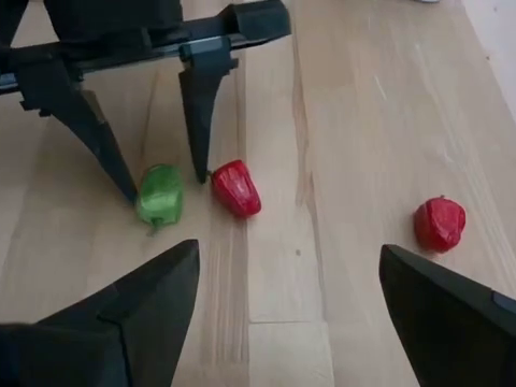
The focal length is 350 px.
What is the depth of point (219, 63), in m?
0.195
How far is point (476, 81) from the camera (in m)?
0.319
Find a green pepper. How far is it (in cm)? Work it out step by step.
Position in the image: (159, 200)
Edge pixels: (159, 165), (159, 227)
Size in pixels = 227 - 165 = 62 px
Physical size ~ 3.9 cm
Distance from the camera = focal length * physical size / size in pixels = 350 * 3.9 / 62 = 22.0 cm
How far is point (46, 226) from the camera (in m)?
0.213
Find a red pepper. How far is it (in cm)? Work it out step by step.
Position in the image: (233, 188)
Edge pixels: (223, 166), (248, 217)
Size in pixels = sqrt((248 - 223)**2 + (217 - 166)**2) = 57 px
Physical size ~ 3.6 cm
Distance from the camera = focal length * physical size / size in pixels = 350 * 3.6 / 57 = 22.1 cm
